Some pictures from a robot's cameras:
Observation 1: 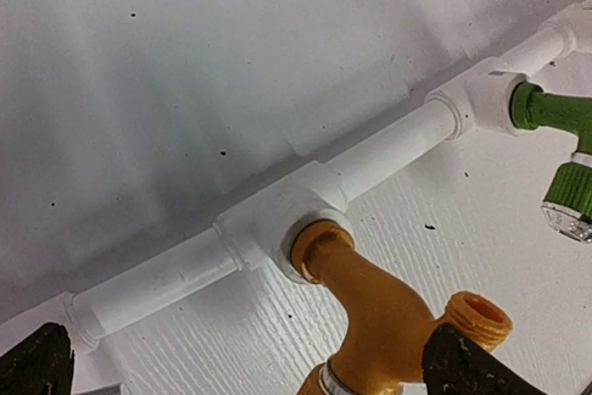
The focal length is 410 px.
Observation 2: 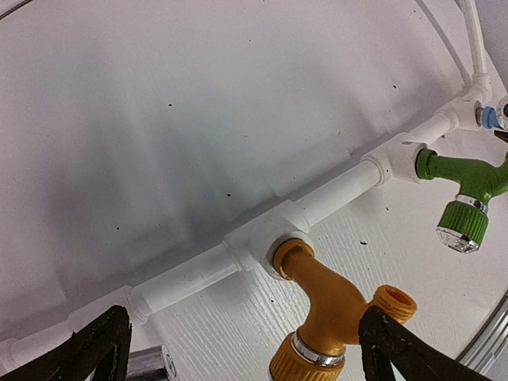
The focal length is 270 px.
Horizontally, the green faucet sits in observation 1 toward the right.
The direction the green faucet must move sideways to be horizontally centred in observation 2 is left.
